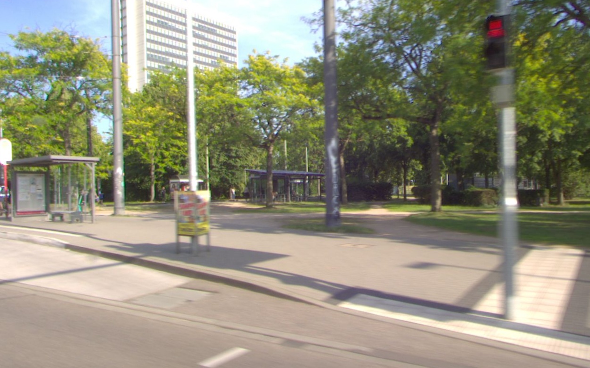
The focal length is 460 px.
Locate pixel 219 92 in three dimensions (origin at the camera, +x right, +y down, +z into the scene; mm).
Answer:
(-5068, -6013, 32204)

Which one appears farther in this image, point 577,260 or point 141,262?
point 141,262

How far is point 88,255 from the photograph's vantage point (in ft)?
35.5

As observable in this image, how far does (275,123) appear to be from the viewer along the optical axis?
30.0m

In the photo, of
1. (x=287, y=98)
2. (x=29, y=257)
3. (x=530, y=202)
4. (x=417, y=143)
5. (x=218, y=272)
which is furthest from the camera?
(x=417, y=143)

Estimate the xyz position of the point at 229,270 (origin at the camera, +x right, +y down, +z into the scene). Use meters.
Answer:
(-1.07, 1.38, 7.81)

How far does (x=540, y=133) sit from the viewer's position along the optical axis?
107 feet

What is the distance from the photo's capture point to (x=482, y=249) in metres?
9.58

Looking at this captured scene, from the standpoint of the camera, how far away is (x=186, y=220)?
9559mm

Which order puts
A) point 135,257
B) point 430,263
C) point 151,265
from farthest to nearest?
1. point 135,257
2. point 151,265
3. point 430,263

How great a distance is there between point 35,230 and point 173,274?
916 cm

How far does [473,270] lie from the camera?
295 inches

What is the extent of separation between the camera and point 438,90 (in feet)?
60.0

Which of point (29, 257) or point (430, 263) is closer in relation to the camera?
point (430, 263)

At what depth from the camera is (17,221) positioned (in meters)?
20.1

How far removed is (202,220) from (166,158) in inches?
2066

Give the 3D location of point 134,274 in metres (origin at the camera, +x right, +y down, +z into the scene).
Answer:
(-2.82, 1.54, 8.39)

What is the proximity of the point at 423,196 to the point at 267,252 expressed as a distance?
31399 mm

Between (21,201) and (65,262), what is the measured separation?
41.2 feet

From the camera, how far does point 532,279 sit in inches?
265

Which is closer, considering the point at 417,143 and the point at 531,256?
the point at 531,256

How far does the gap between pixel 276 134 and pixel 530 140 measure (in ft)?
61.9

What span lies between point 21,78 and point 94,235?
18.5 m
